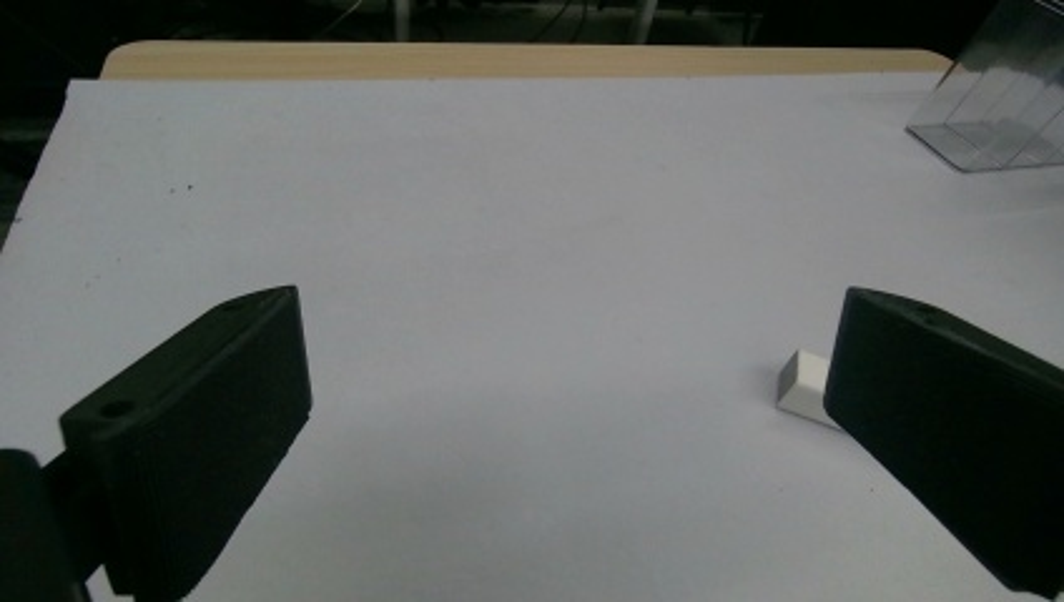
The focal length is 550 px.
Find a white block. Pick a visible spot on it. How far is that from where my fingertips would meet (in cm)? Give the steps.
Where the fingertips would meet: pixel (580, 310), depth ≈ 11.2 cm
White block: pixel (804, 377), depth ≈ 21.6 cm
Ahead = object depth − fingertip depth = 21.6 − 11.2 = 10.4 cm
Right of the fingertips ≈ 9.8 cm
Down from the fingertips ≈ 2.8 cm
Total distance = √(ahead² + right² + down²) = √(10.4² + 9.8² + 2.8²) = 14.6 cm
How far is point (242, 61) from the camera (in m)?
0.38
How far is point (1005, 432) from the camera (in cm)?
6.7
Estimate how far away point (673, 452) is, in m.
0.21
